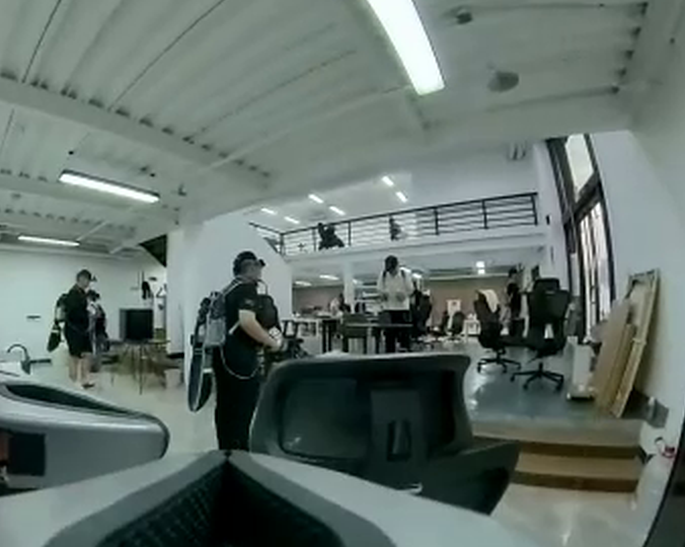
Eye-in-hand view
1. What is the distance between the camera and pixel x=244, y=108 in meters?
That's 2.47 m.
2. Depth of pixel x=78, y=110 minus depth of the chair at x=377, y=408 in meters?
1.37 m more distance.
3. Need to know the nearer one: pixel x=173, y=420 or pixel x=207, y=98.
That's pixel x=207, y=98.
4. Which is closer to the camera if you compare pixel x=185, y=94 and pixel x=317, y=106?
Looks like pixel x=185, y=94.
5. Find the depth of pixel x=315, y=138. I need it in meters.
That's 3.16 m.
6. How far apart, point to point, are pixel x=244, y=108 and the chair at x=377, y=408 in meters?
Looks like 2.80 m.
